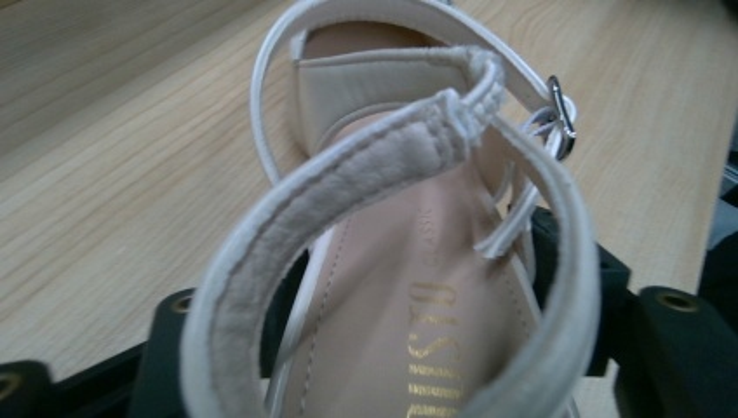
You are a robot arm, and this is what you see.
(1) How far is pixel (51,324) from me, looking through this camera? Give it in cm.
Solution: Maybe 11.3 centimeters.
(2) Depth-wise, which is further back, pixel (272,119) or pixel (105,202)?
Solution: Pixel (272,119) is further away.
(3) How much depth separates pixel (207,159) from pixel (225,63)? Give it in cm.
Solution: About 2.6 centimeters.
(4) Which of pixel (47,309) and pixel (181,121) is at the greater distance from the camera?
Solution: It would be pixel (181,121).
(5) Quick check: how far is pixel (225,63) from pixel (47,309)? Give it in cm.
Solution: Roughly 12.0 centimeters in a straight line.
(6) I'm wondering how far pixel (181,121) is from pixel (51,324). Give it in cm.
Solution: That's roughly 8.5 centimeters.
